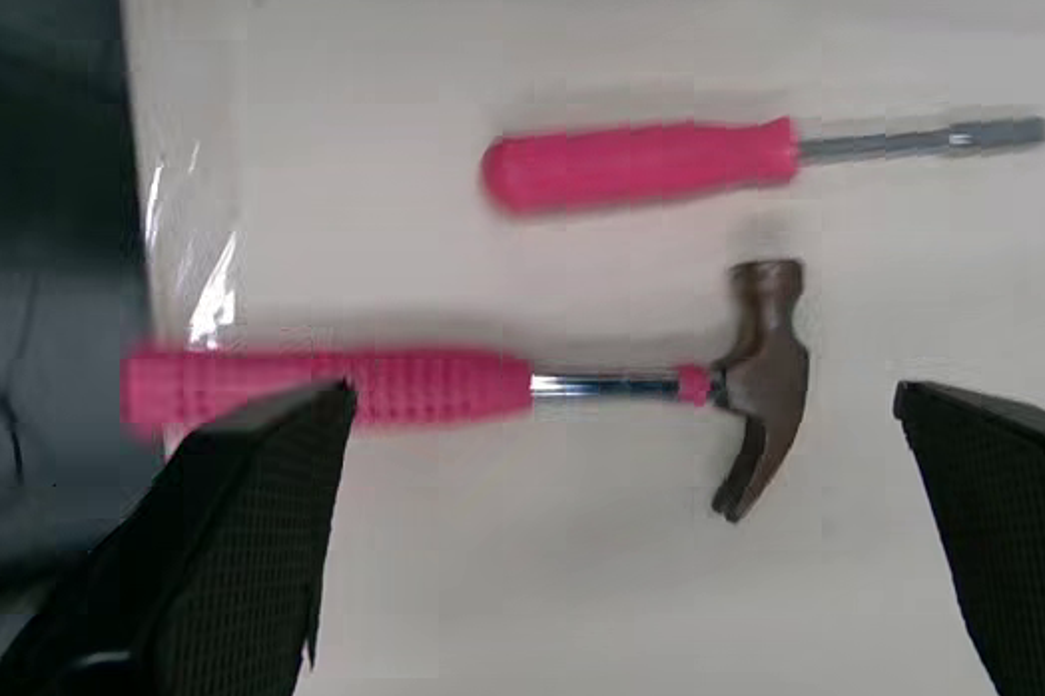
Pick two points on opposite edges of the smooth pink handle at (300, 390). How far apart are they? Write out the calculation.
Real span ≈ 10.3 cm
Edge pixels: (122, 390), (529, 390)
Span in pixels = 529 - 122 = 407 px
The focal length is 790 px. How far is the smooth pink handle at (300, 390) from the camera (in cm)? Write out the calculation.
Depth = focal length * real span / span in pixels = 790 * 10.3 / 407 = 20.0 cm
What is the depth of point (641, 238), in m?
0.22
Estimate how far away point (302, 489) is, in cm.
8.2
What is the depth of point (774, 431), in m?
0.21
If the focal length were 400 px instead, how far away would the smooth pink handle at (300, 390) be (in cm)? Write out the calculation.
Depth = focal length * real span / span in pixels = 400 * 10.3 / 407 = 10.1 cm
